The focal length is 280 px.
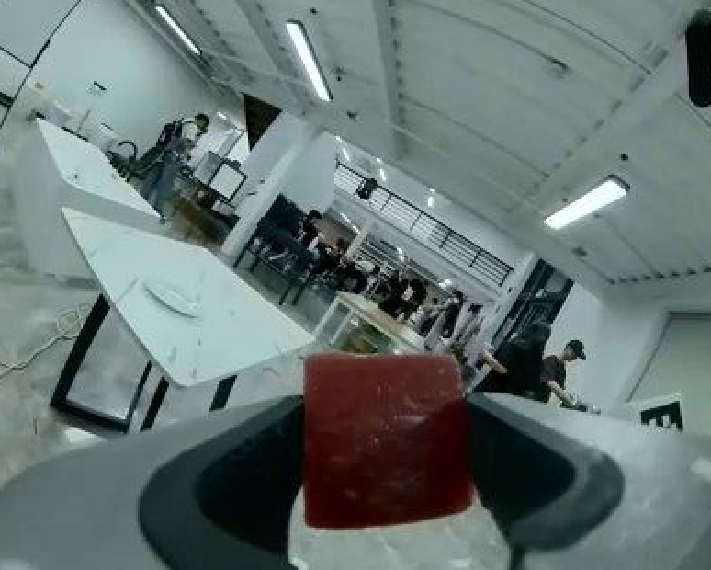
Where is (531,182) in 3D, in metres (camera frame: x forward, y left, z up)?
(2.588, -1.952, 1.114)

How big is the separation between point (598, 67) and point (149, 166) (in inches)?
187.61

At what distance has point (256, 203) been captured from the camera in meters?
4.333

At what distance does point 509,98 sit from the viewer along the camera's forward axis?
1783 millimetres

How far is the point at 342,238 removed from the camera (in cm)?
498.3

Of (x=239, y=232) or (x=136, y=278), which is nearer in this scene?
(x=136, y=278)

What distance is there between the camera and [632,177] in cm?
150.6

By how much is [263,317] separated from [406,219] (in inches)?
164.15

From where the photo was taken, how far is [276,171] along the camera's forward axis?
4.299 m

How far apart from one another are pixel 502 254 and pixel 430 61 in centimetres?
365.1

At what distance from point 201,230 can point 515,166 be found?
15.707 ft

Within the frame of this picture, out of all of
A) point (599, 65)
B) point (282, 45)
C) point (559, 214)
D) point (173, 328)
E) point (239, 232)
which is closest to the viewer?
point (173, 328)

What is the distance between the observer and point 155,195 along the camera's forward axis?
132.51 inches

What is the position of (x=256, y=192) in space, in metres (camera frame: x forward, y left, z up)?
(4.738, 1.817, 1.650)

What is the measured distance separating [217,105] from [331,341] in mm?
5036

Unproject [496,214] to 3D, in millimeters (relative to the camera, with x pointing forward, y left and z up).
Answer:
(3525, -1993, 983)

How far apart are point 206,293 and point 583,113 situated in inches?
100.85

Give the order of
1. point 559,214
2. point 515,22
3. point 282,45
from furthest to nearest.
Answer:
1. point 282,45
2. point 559,214
3. point 515,22

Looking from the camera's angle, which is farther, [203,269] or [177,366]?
[203,269]

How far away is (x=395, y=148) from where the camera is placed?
3607mm

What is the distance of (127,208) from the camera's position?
4.974 ft

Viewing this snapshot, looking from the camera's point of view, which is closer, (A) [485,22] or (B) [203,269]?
(B) [203,269]

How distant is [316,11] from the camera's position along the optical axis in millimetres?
2047
